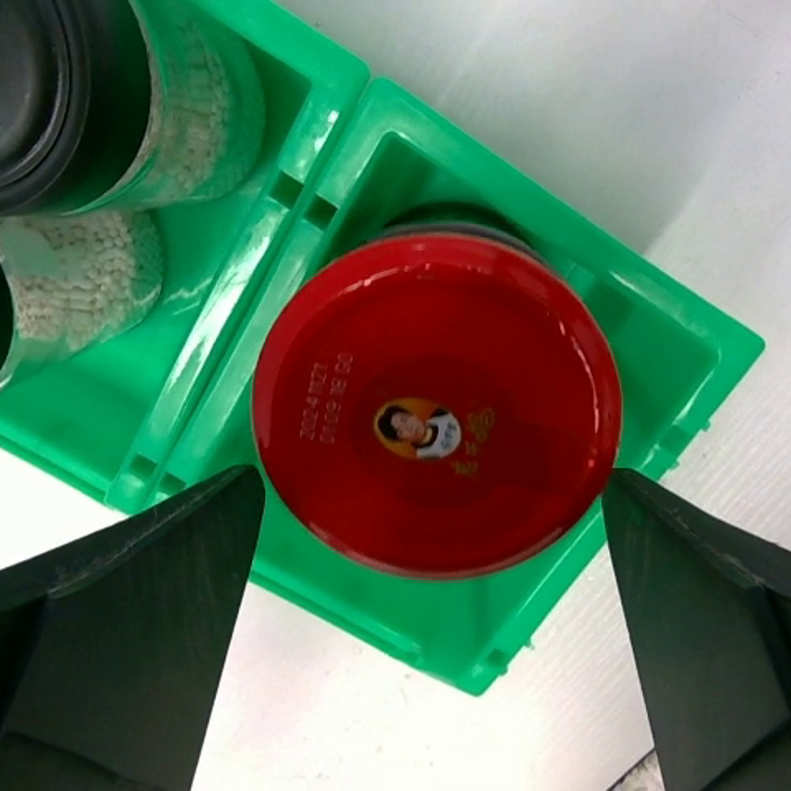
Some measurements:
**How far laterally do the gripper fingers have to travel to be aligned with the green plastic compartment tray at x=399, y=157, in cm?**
0.9 cm left

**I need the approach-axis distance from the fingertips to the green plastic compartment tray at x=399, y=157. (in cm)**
Roughly 6.4 cm

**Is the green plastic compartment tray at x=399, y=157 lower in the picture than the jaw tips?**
No

